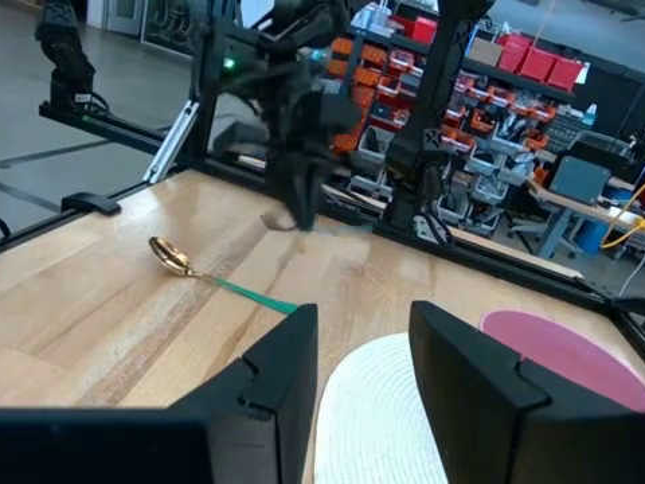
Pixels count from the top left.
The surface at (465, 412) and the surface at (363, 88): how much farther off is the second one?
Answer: 250 centimetres
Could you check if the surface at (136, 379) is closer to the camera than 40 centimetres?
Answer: Yes
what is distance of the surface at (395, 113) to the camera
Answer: 256 centimetres
